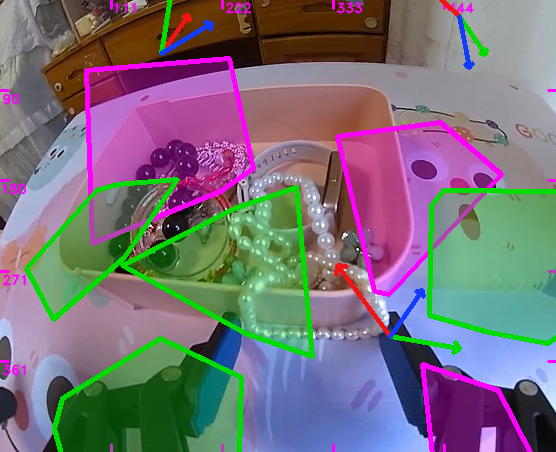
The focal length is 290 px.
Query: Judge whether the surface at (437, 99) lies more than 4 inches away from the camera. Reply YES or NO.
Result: YES
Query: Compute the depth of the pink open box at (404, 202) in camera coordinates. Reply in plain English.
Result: The pink open box at (404, 202) has a depth from the camera of 4.0 inches.
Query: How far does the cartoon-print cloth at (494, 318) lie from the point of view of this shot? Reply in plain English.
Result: The image puts the cartoon-print cloth at (494, 318) at a depth of 4.1 inches.
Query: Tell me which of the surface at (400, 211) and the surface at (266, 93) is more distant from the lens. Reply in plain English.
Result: Comparing the surface at (400, 211) with the surface at (266, 93), the object at greater depth is the surface at (266, 93).
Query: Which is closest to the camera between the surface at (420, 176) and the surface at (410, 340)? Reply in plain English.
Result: In the comparison between the surface at (420, 176) and the surface at (410, 340), the closer to the camera is the surface at (410, 340).
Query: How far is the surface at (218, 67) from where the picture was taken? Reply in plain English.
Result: The estimated depth of the surface at (218, 67) from the camera is 28.5 inches.
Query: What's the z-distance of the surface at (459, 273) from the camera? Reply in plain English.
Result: The camera is separated from the surface at (459, 273) by 4.8 inches.
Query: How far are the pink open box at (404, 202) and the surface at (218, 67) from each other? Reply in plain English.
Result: In the real scene, the pink open box at (404, 202) and the surface at (218, 67) are separated by 31.7 inches, point to point.
